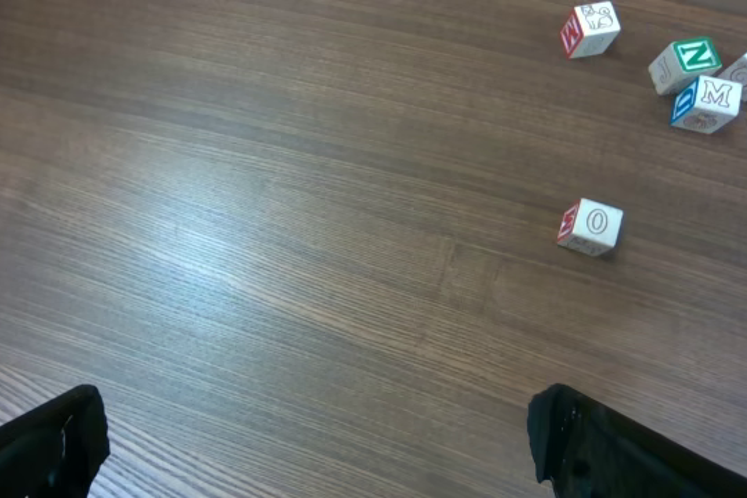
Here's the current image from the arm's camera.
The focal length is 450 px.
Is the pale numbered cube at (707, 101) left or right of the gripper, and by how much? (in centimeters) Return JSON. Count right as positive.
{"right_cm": 30.3}
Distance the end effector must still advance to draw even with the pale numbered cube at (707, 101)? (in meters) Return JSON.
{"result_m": 0.299}
